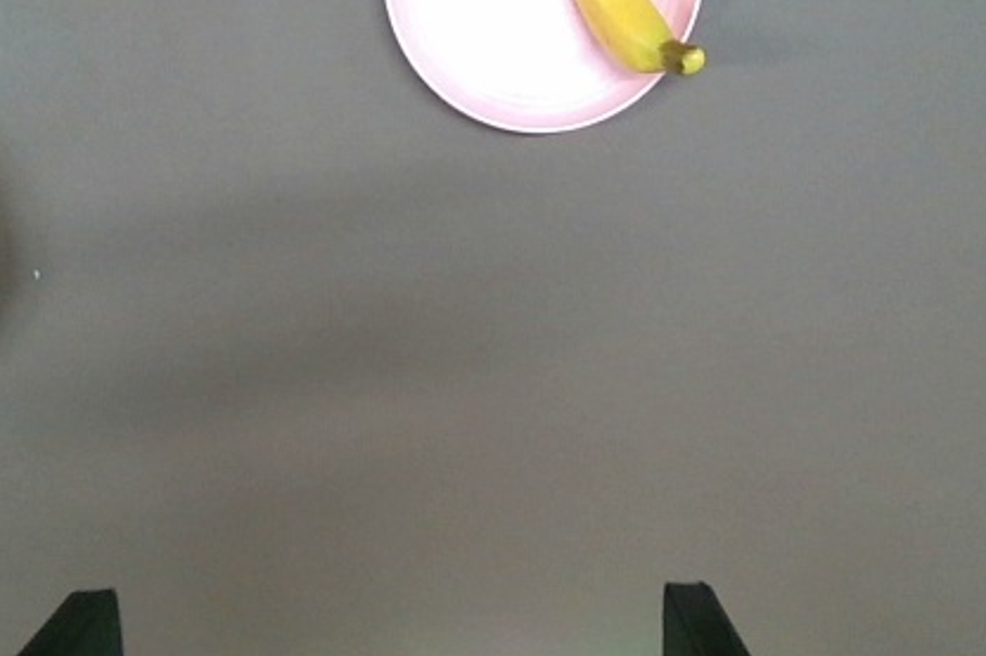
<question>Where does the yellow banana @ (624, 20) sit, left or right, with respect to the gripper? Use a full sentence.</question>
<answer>Aligning the TCP with the yellow banana requires a shift to the right.</answer>
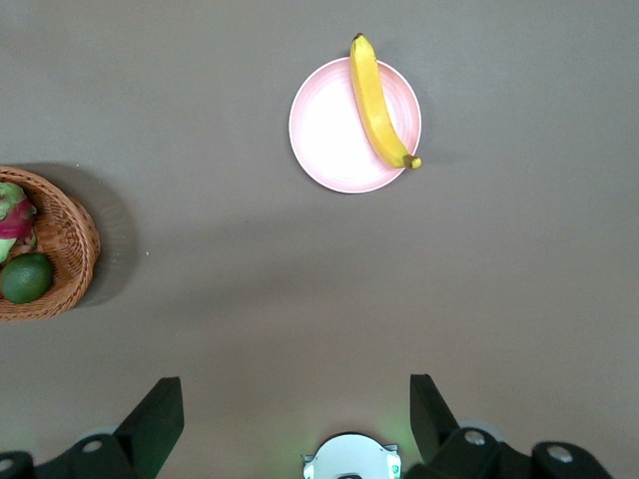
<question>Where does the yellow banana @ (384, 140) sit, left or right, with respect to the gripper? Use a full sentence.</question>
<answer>Aligning the TCP with the yellow banana requires a shift to the right.</answer>
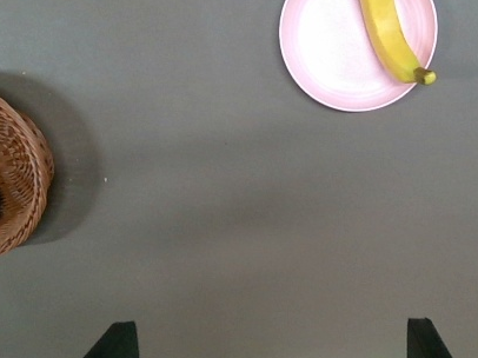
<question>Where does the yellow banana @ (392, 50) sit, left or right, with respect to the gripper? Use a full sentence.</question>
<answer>Aligning the TCP with the yellow banana requires a shift to the right.</answer>
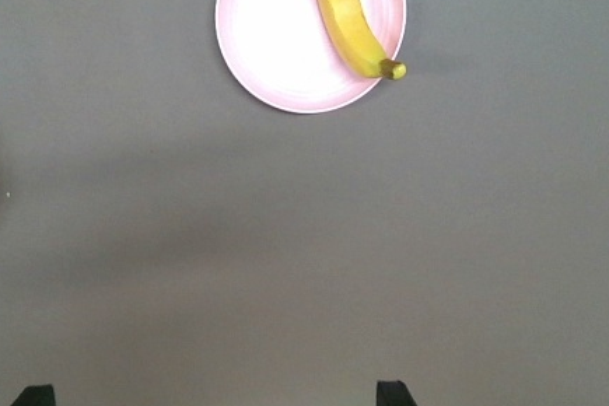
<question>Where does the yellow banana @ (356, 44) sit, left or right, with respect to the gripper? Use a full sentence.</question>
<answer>Aligning the TCP with the yellow banana requires a shift to the right.</answer>
